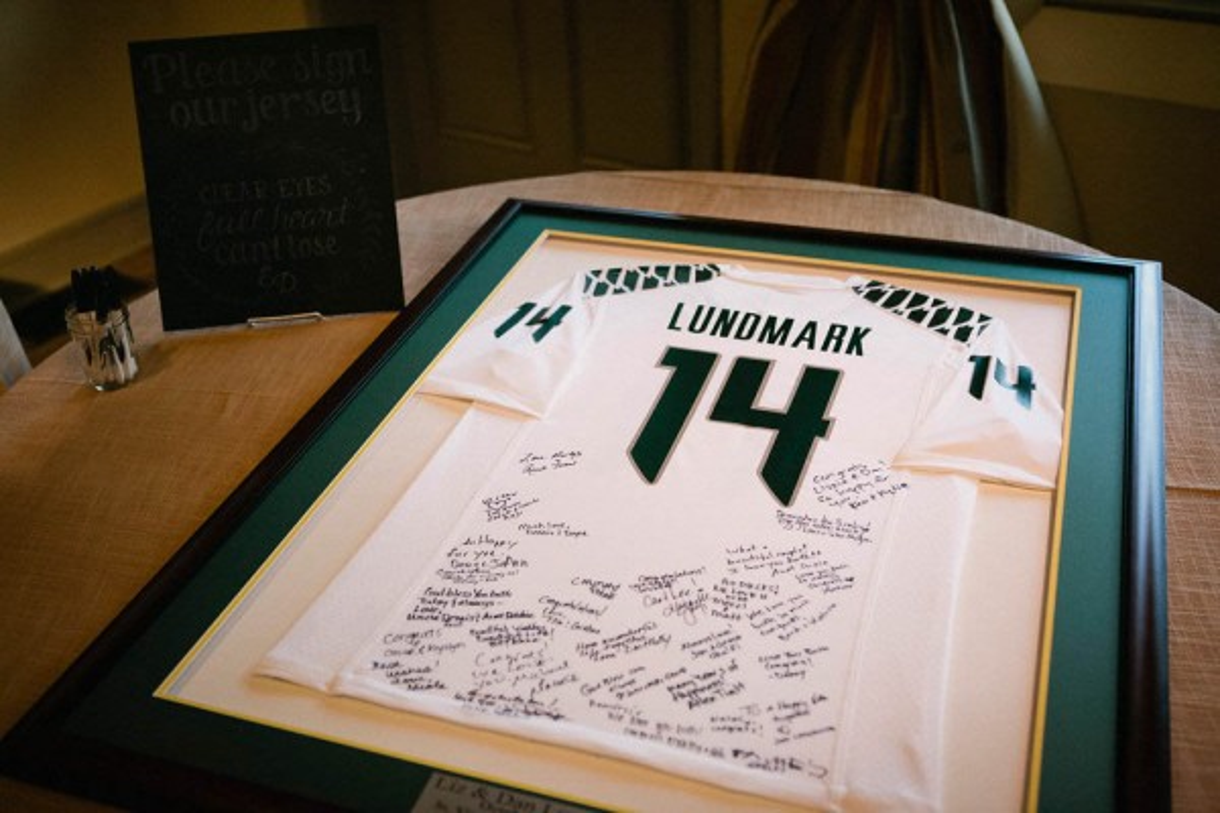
Give me the depth of the white football jersey @ (708, 527).
Approx. 171 cm
Tell which is farther away: the clear glass cup or pixel (415, 614).
The clear glass cup
The chalkboard sign and pixel (149, 547): which is further from the camera?
The chalkboard sign
Which is closest to the camera between pixel (706, 698) and pixel (606, 238)?
Pixel (706, 698)
